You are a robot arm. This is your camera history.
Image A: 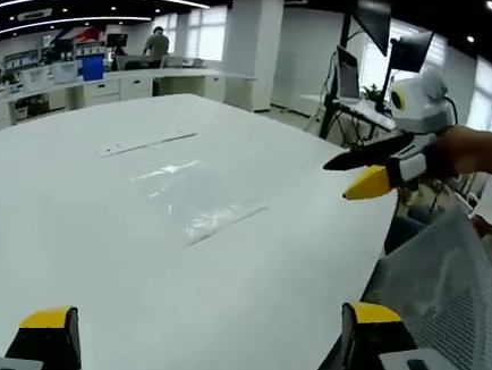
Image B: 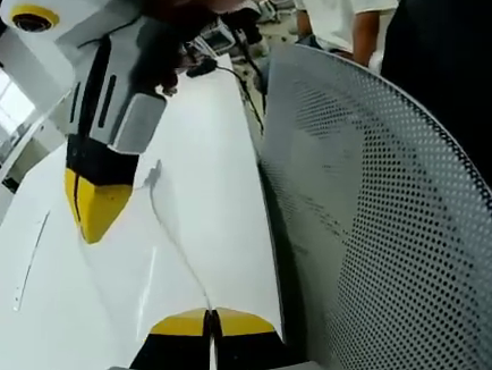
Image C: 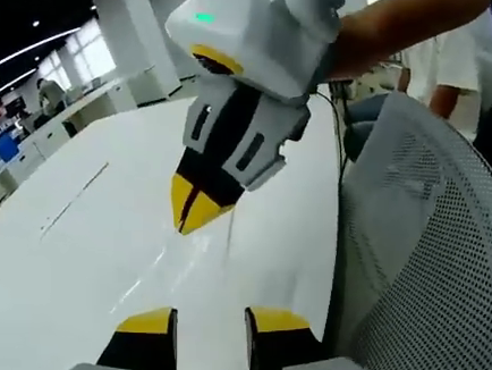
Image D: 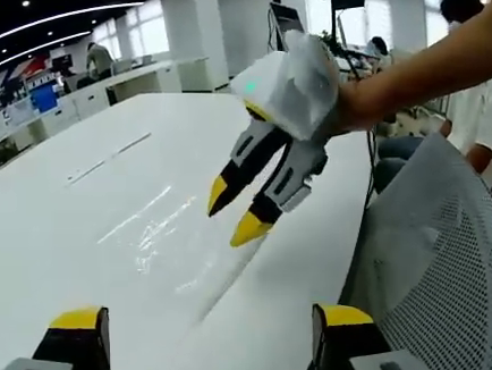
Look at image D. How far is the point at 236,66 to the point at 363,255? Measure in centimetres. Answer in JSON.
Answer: {"answer_cm": 522.1}
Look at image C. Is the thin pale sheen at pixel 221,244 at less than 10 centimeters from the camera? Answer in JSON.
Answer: {"answer": false}
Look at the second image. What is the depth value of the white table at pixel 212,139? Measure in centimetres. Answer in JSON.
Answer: {"answer_cm": 41.7}
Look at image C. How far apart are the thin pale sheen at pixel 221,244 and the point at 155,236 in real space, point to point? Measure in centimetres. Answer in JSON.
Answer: {"answer_cm": 11.2}
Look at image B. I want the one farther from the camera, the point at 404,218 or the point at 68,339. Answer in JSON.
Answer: {"answer": "point at 68,339"}
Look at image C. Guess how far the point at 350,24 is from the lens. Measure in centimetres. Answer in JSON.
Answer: {"answer_cm": 14.3}
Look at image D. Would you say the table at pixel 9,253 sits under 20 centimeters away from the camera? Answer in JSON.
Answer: {"answer": false}
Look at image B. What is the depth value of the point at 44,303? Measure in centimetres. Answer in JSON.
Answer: {"answer_cm": 29.8}
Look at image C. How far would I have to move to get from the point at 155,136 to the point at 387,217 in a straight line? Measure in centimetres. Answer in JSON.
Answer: {"answer_cm": 62.8}
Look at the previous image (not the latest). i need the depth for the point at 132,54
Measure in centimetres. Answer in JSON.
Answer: {"answer_cm": 342.5}
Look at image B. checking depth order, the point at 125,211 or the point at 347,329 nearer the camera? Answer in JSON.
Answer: {"answer": "point at 347,329"}
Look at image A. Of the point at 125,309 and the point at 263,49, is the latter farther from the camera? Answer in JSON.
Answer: {"answer": true}
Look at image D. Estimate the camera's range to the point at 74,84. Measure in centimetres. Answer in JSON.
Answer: {"answer_cm": 268.3}
